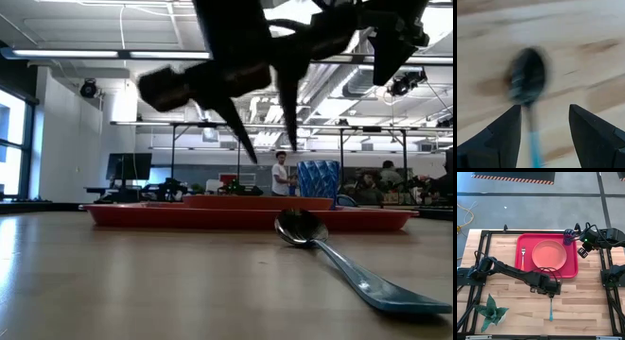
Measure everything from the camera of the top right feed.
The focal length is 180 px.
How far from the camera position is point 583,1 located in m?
0.18

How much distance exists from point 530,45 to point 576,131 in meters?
0.10

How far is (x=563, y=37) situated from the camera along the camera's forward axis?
0.18 m

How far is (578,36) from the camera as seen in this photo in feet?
0.62

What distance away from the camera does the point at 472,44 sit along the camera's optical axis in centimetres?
15.1

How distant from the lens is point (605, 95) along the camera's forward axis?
0.23 m

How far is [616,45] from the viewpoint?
212 millimetres

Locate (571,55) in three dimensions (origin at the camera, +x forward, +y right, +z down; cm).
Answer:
(19.2, 3.2, -3.0)

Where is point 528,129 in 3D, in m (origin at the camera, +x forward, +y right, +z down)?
(0.198, -0.015, 0.050)

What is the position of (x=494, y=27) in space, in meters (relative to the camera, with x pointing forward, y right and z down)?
(0.154, -0.041, -0.050)

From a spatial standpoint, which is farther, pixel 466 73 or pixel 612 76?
pixel 612 76

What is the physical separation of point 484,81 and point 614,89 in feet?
0.52

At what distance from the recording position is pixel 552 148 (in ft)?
0.72

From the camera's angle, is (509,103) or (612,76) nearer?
(509,103)

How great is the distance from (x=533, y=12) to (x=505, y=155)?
135 mm

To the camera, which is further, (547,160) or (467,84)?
(547,160)

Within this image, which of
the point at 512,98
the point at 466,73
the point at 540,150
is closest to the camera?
the point at 466,73

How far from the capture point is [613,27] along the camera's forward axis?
0.665 ft

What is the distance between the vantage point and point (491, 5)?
0.15 m

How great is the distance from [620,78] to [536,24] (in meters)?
0.13

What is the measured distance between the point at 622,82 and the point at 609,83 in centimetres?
2.1

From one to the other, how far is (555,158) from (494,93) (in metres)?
0.12

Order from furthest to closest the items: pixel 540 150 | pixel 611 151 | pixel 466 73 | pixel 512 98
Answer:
pixel 540 150 → pixel 512 98 → pixel 466 73 → pixel 611 151
